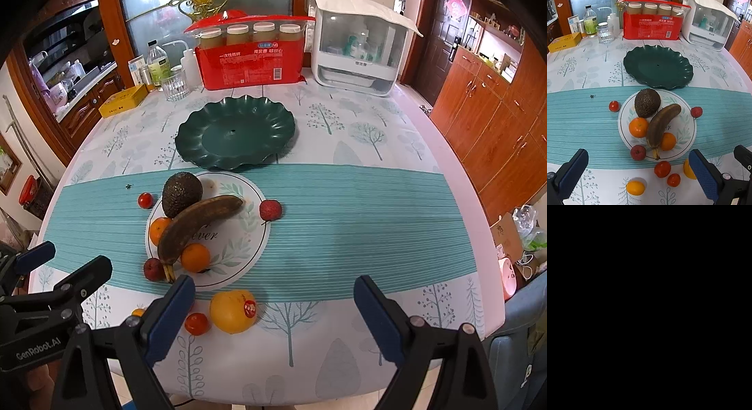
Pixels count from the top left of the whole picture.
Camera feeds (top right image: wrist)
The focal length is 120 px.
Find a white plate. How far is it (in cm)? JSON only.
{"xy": [688, 120], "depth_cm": 29.9}
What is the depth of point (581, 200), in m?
0.197
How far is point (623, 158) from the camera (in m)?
0.250
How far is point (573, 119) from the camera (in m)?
0.290
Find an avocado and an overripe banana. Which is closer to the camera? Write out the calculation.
Avocado: pixel (647, 103), depth ≈ 26.2 cm
Overripe banana: pixel (662, 125), depth ≈ 23.8 cm
Comparison: 23.8 < 26.2
Answer: overripe banana
